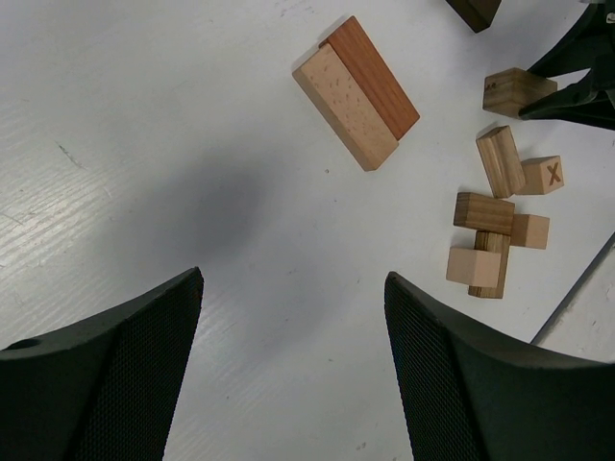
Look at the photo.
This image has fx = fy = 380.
Operator: After mirroring the image top-to-bottom, is the dark brown block located at (479,211) on the right or left side?
Robot: right
Operator: Which way should a virtual pan shift the view, left or right, so that the dark brown block located at (479,211) drifts toward the centre?
Robot: right
